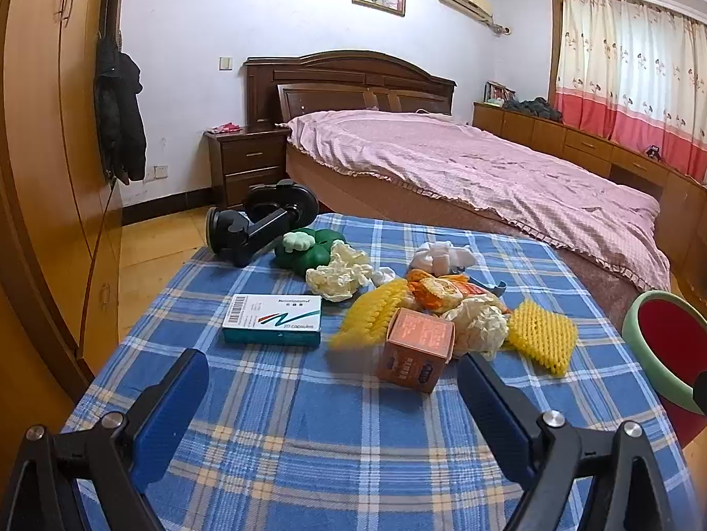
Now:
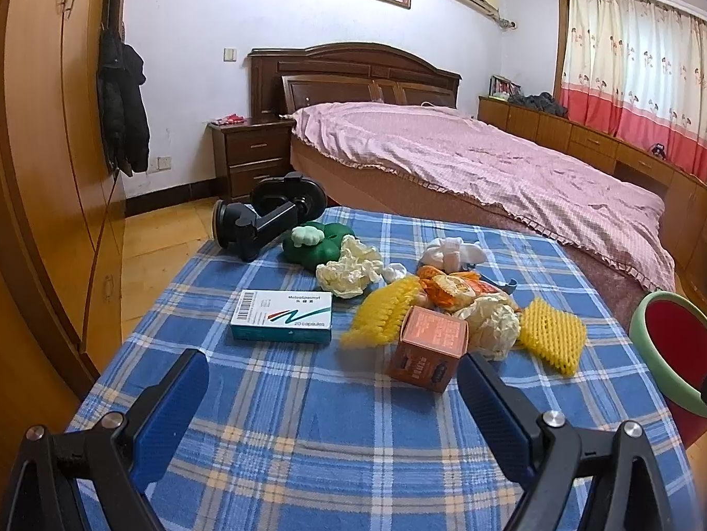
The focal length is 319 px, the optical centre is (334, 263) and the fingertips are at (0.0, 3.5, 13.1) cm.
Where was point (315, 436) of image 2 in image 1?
[303, 436]
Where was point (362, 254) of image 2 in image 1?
[351, 259]
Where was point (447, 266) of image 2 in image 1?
[436, 269]
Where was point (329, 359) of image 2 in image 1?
[319, 361]
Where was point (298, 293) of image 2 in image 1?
[288, 296]
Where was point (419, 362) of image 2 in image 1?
[406, 362]
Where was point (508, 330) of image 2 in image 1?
[495, 331]
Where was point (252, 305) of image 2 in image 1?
[243, 309]
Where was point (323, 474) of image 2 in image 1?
[310, 473]
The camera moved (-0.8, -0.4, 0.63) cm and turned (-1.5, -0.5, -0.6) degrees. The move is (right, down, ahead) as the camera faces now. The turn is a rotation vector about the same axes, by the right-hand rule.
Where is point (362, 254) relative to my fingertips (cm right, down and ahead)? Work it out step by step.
Same point in image 1: (351, 259)
Lens distortion: small
With the camera's turn undone = (351, 259) rotated by (1.5, 0.5, 0.6) degrees = (354, 251)
Parallax in x = 354 - 362 = -8 px, too small to triangulate
Estimated depth ≈ 33.9 cm
Right of the camera = (x - centre x) * depth / focal length = (362 - 334) * 33.9 / 319 = 3.0 cm
Down from the camera = (y - centre y) * depth / focal length = (254 - 263) * 33.9 / 319 = -1.0 cm
From the fingertips = (right, down, depth) - fingertips = (3.0, -1.0, 33.9) - (0.0, 3.5, 13.1) = (3.0, -4.5, 20.8) cm
Is that point where the fingertips would close? no
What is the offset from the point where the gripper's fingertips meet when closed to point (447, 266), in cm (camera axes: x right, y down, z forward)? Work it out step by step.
Same point in image 1: (436, 269)
Lens distortion: small
With the camera's turn undone = (436, 269) rotated by (1.5, 0.5, 0.6) degrees = (439, 262)
Parallax in x = 439 - 447 = -8 px, too small to triangulate
Estimated depth ≈ 35.9 cm
Right of the camera ≈ 13.2 cm
Down from the camera ≈ 0.3 cm
From the fingertips = (right, down, depth) - fingertips = (13.2, 0.3, 35.9) - (0.0, 3.5, 13.1) = (13.2, -3.2, 22.8) cm
Is that point where the fingertips would close? no
